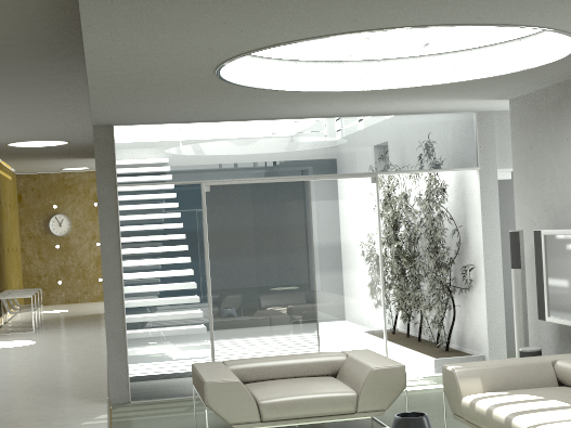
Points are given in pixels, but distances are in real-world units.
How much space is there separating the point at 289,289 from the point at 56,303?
15.5 m

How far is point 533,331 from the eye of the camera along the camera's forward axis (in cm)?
889

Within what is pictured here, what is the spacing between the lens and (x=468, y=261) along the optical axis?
10.4 meters

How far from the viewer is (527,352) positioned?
26.7 feet

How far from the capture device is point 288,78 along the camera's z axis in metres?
7.61

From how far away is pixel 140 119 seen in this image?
9.03 meters

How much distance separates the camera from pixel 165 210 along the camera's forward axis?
939 centimetres

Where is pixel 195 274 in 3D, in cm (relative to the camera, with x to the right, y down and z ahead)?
(-89, 60, 943)

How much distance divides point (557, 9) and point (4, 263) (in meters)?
16.4

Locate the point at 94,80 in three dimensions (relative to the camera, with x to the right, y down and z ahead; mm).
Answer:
(-1312, -915, 6638)

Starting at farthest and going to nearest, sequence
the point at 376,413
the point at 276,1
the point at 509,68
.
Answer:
the point at 509,68 > the point at 376,413 > the point at 276,1

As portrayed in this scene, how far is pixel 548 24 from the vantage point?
5.61 m

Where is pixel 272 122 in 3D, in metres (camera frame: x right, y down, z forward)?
(-0.13, -0.90, 9.60)

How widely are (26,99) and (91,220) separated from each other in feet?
42.3

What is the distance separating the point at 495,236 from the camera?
32.8ft

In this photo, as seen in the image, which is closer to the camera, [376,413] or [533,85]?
[376,413]

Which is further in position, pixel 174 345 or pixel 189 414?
pixel 174 345

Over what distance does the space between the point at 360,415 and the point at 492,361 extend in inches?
40.1

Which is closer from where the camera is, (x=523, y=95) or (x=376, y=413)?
(x=376, y=413)

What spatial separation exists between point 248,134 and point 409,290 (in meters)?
3.09

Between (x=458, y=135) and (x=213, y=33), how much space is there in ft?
16.9

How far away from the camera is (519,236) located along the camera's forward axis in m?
8.55

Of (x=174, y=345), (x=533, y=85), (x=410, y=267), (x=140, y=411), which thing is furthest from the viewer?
(x=410, y=267)
